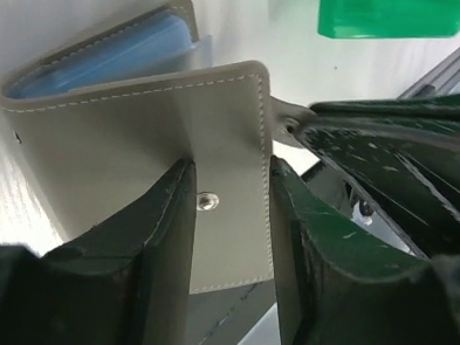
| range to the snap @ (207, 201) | 0.158 meters |
